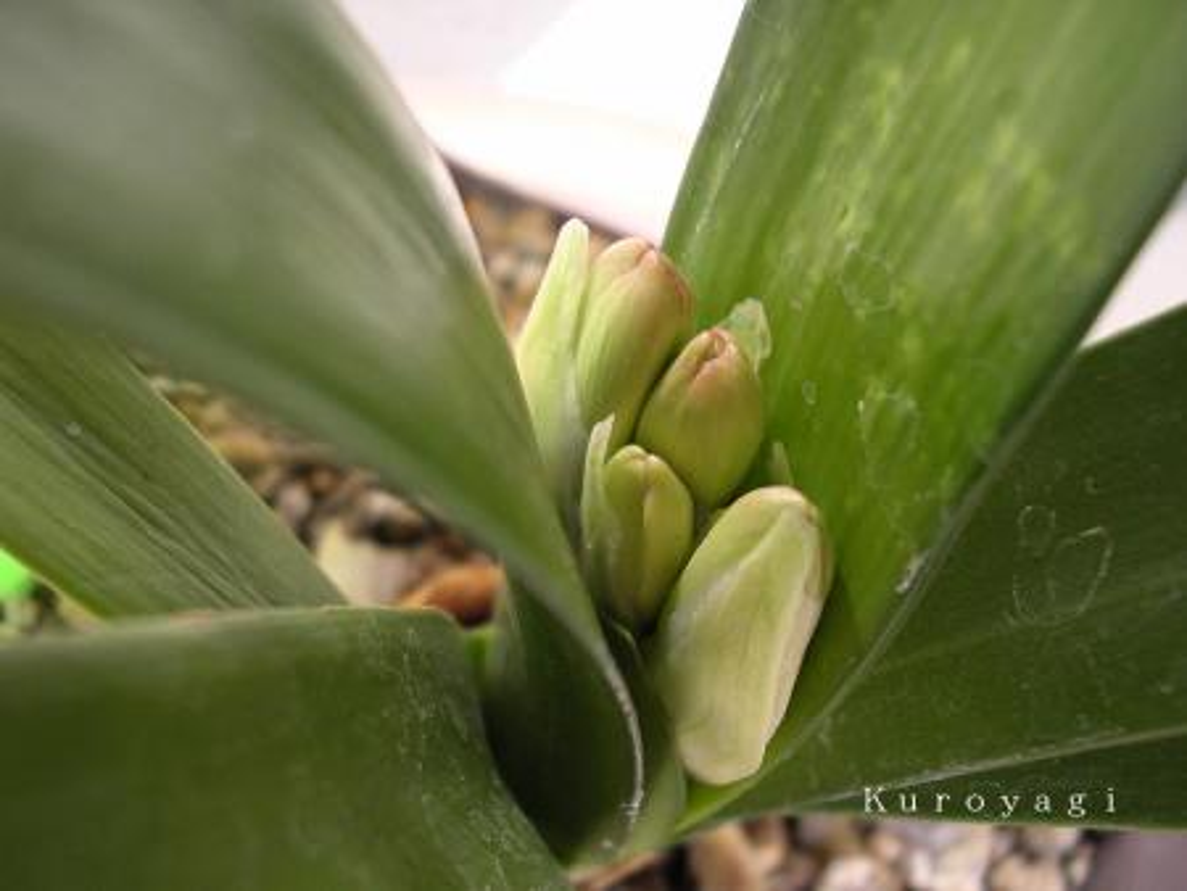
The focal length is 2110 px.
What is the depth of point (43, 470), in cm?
20.0
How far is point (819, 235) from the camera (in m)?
0.197
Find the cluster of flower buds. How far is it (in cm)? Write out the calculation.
Location: (671, 496)
Endpoints: (576, 222), (760, 760)
Size in the image = √((760 - 576)² + (760 - 222)²) = 569 px
True size ≈ 5.1 cm
Distance from the camera = focal length × true size / size in the image = 2110 × 5.1 / 569 = 18.9 cm
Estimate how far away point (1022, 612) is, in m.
0.208
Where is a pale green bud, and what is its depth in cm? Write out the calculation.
Location: (557, 367)
Endpoints: (568, 531), (571, 220)
Size in the image = √((571 - 568)² + (531 - 220)²) = 311 px
True size ≈ 2.9 cm
Distance from the camera = focal length × true size / size in the image = 2110 × 2.9 / 311 = 19.7 cm
